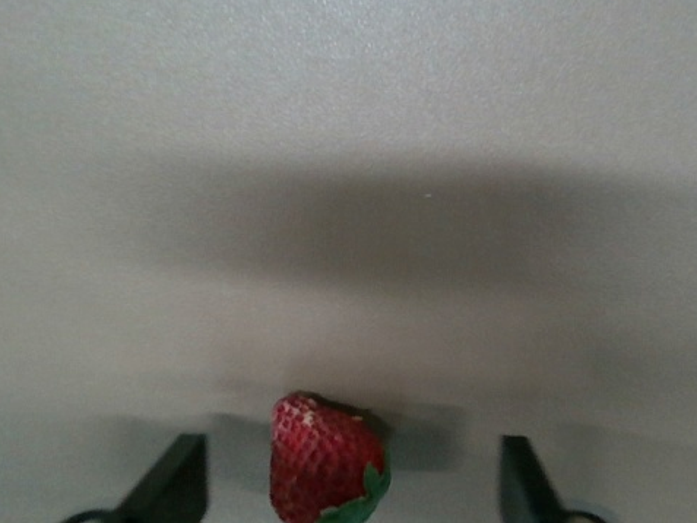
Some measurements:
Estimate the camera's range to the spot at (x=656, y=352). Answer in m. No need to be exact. It's 0.15 m away.
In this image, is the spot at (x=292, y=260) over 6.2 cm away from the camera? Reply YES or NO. YES
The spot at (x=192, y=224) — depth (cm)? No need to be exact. 15 cm.
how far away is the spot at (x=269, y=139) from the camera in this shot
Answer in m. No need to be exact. I'd estimate 0.14 m.
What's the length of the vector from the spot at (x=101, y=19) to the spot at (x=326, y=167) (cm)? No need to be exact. About 6 cm apart.
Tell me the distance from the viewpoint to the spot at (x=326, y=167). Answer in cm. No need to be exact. It's 14 cm away.
